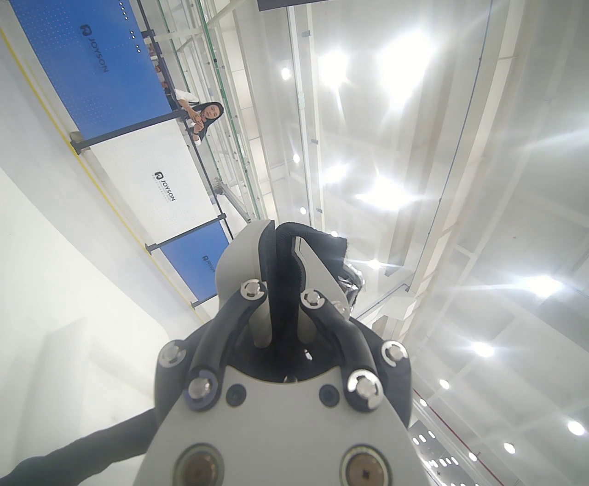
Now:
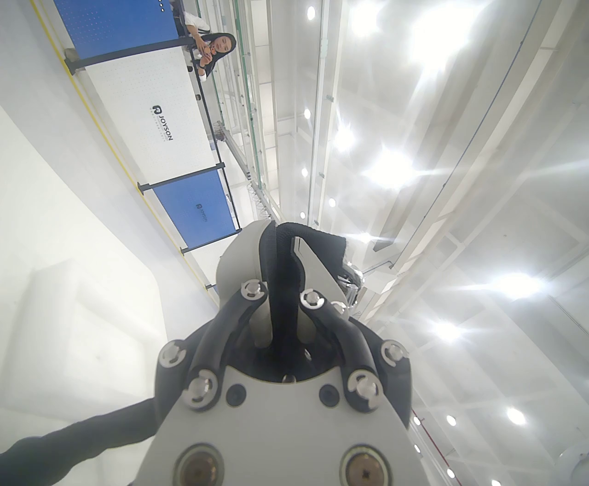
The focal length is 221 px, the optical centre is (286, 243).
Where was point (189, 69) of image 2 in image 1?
[185, 136]
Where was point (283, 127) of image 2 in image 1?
[276, 173]
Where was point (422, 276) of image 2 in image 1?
[441, 294]
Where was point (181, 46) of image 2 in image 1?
[175, 118]
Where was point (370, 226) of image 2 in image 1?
[377, 252]
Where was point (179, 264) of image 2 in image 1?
[191, 318]
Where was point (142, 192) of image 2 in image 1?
[150, 252]
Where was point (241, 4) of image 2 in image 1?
[224, 76]
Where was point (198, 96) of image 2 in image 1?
[195, 159]
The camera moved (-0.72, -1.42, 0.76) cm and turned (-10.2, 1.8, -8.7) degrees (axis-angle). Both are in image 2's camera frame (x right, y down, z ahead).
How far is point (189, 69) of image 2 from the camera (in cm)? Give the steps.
Match in image 1: (185, 136)
Lens distortion: too large to triangulate
Estimated depth: about 225.3 cm
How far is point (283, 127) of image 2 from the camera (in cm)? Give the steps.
Match in image 1: (276, 173)
Lens distortion: small
Corrected for the turn = (276, 173) rotated by (10.2, -1.8, 8.7) degrees = (283, 125)
Shift in y = 125 - 127 = -2 px, too small to triangulate
Estimated depth: about 701.0 cm
